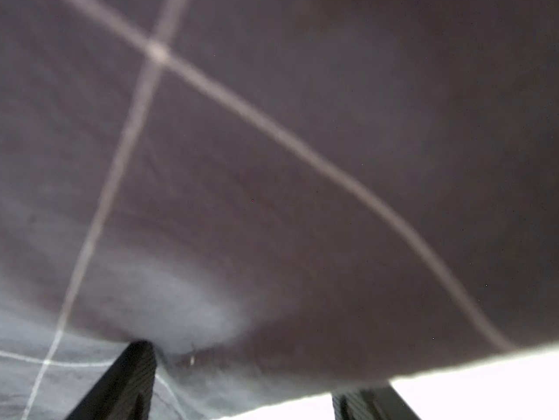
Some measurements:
Looking through the camera, pixel [340, 395] is about 3.4 inches away.
Comparing pixel [33, 364] and pixel [93, 222], the more distant object is pixel [33, 364].
From the lens, pixel [26, 356] is about 3.2 inches away.
From the lens, pixel [349, 376] is about 3.2 inches away.
Between pixel [26, 356] and pixel [143, 371], the distance is 1.5 inches.
From the viewpoint of this photo, pixel [143, 345] is 3.4 inches away.
Pixel [143, 371] is at a depth of 3.2 inches.
